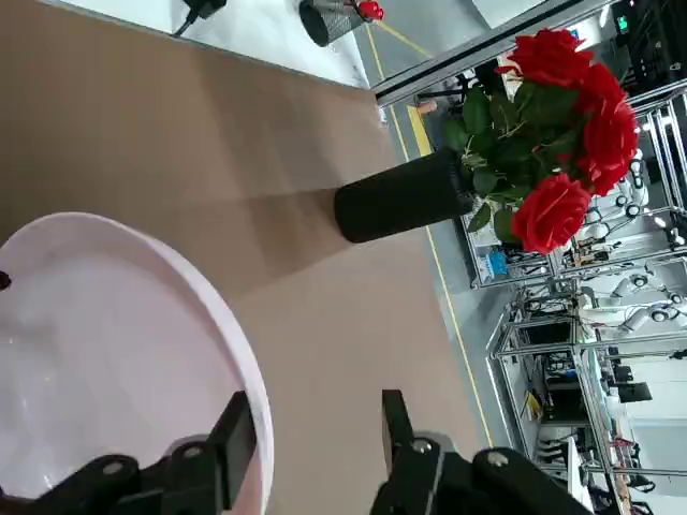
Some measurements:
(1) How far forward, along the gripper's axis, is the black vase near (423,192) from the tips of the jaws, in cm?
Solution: 41.7 centimetres
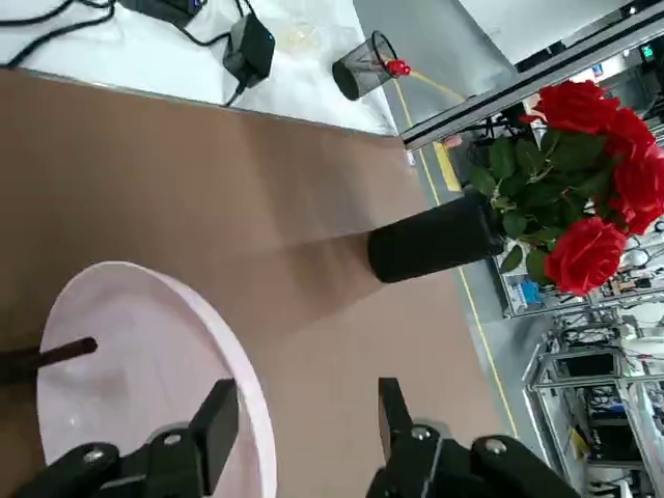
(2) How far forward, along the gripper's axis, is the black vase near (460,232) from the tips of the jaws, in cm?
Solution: 40.5 centimetres
